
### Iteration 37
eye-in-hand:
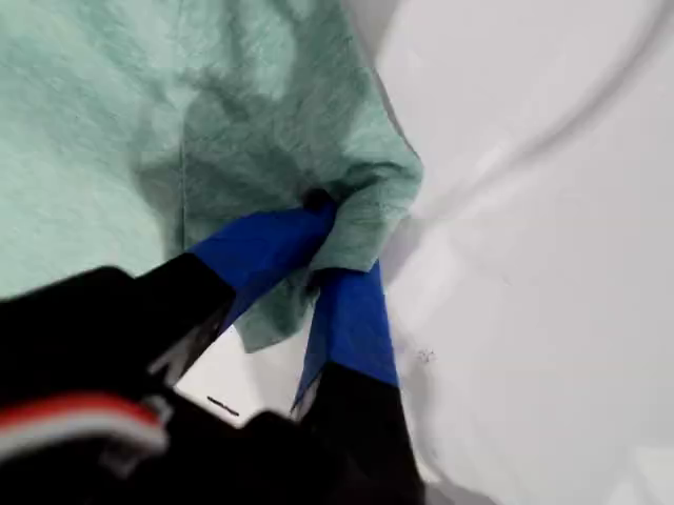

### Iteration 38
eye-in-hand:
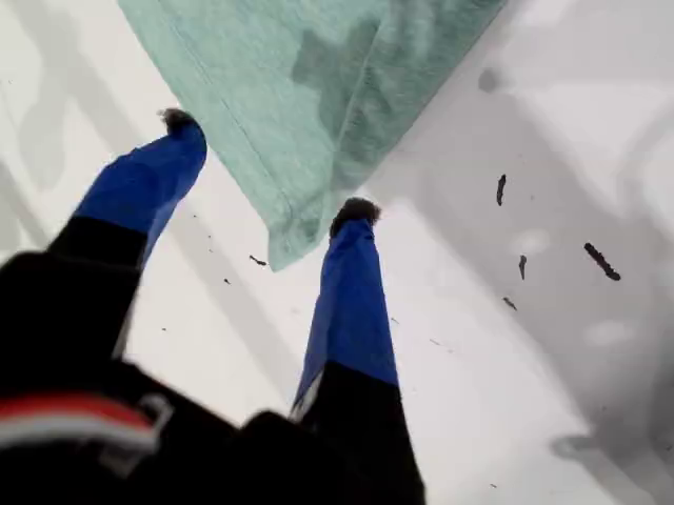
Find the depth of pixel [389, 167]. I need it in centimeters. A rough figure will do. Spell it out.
Twenty centimetres.
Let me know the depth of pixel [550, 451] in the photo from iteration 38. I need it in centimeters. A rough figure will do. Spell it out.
Twenty-three centimetres.
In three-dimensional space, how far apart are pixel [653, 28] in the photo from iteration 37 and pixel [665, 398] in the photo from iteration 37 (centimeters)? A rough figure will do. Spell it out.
Twelve centimetres.
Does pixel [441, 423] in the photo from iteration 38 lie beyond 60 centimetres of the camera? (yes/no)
No.
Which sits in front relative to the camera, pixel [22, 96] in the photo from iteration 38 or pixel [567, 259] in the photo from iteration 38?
Pixel [567, 259] in the photo from iteration 38.
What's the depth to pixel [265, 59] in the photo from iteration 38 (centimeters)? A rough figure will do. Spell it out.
Twenty-two centimetres.
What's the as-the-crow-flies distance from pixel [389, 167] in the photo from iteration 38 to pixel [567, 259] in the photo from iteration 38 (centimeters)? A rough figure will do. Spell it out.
Seven centimetres.
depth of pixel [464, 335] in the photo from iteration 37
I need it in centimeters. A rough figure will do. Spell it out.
Eighteen centimetres.
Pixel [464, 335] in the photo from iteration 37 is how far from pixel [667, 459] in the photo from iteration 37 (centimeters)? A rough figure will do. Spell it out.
Nine centimetres.
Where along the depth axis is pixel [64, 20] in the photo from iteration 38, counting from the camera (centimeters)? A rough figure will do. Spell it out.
Twenty-nine centimetres.
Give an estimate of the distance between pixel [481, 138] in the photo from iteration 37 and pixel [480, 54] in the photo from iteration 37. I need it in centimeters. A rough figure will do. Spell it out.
Two centimetres.
